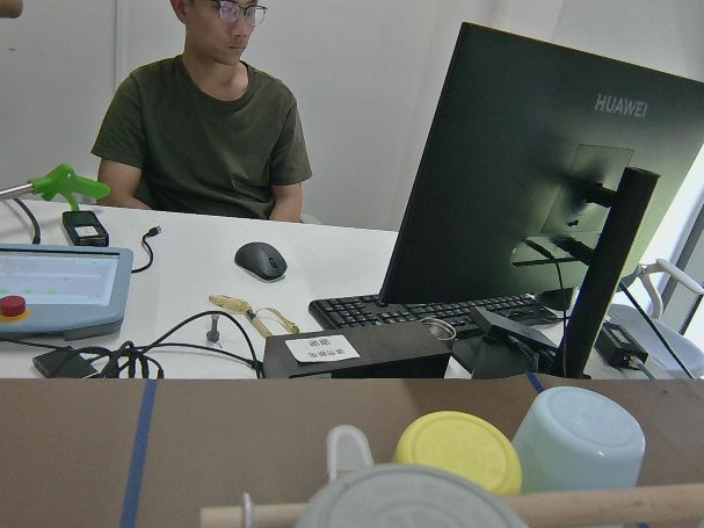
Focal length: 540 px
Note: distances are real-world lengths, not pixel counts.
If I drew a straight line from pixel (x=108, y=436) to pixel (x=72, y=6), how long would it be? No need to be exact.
The distance separating pixel (x=108, y=436) and pixel (x=72, y=6) is roughly 2.1 meters.

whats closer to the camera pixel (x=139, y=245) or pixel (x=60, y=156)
In the comparison between pixel (x=139, y=245) and pixel (x=60, y=156), the closer to the camera is pixel (x=139, y=245).

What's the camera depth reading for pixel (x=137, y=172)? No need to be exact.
Pixel (x=137, y=172) appears at a camera distance of 1.3 meters.

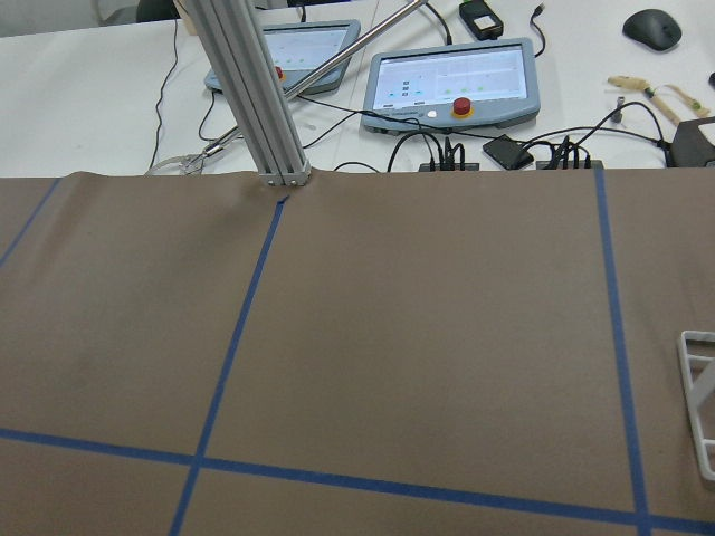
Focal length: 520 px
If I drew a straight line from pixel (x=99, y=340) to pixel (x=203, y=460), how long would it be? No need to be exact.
The distance separating pixel (x=99, y=340) and pixel (x=203, y=460) is roughly 0.2 meters.

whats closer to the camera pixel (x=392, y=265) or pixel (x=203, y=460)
In the comparison between pixel (x=392, y=265) and pixel (x=203, y=460), the closer to the camera is pixel (x=203, y=460).

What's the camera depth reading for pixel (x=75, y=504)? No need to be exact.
Pixel (x=75, y=504) appears at a camera distance of 0.5 meters.

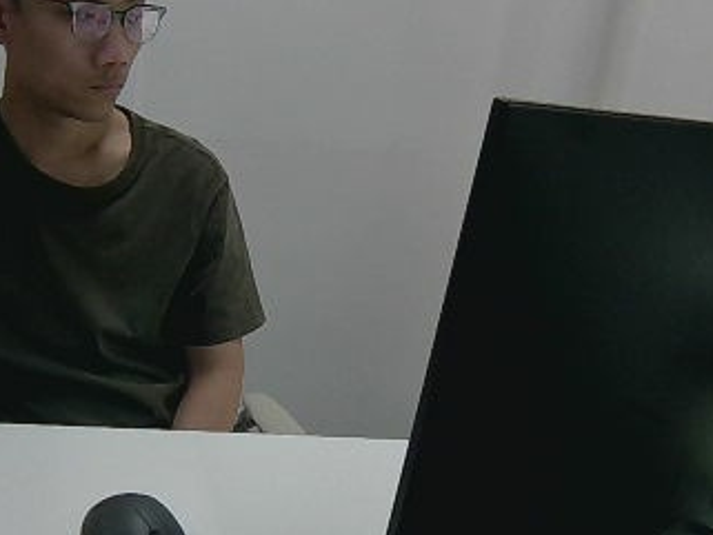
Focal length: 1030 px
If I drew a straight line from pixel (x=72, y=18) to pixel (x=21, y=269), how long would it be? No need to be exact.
The distance separating pixel (x=72, y=18) and pixel (x=21, y=269) is roughly 0.3 meters.

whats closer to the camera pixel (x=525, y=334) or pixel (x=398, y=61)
In the comparison between pixel (x=525, y=334) and pixel (x=398, y=61), the closer to the camera is pixel (x=525, y=334).

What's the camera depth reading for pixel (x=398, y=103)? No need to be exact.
Pixel (x=398, y=103) appears at a camera distance of 2.3 meters.

